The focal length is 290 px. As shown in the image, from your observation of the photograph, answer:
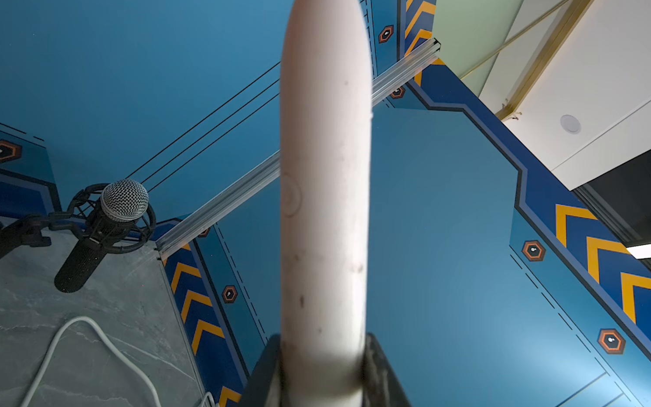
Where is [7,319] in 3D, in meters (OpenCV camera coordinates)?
(-0.457, 0.154, 0.430)

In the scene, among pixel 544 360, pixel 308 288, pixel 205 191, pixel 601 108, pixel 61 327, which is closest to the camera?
pixel 308 288

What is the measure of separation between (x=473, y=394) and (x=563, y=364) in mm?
178

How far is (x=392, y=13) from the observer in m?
0.630

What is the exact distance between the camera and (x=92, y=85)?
423mm

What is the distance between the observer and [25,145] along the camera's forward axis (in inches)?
17.26

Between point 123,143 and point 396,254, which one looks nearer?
point 123,143

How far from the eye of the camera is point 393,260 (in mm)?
709

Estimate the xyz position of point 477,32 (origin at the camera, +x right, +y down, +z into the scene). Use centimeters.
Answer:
(57.6, -61.0, 107.2)

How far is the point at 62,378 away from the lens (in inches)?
17.83

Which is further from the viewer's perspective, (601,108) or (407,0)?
(601,108)

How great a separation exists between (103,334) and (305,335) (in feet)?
2.081

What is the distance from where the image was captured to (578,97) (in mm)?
1636

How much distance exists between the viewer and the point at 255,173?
816 mm

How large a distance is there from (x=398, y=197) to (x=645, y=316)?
0.505 m

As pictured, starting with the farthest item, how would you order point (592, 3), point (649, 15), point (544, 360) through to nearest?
1. point (592, 3)
2. point (649, 15)
3. point (544, 360)

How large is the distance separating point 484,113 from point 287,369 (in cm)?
81.7

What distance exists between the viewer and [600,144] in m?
1.687

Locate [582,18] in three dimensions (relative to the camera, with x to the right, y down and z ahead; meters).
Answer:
(1.259, -0.849, 1.383)

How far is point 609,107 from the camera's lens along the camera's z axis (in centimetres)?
151.6

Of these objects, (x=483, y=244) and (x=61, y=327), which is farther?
(x=483, y=244)

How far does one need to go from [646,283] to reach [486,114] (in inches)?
17.42

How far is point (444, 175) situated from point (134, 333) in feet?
2.479
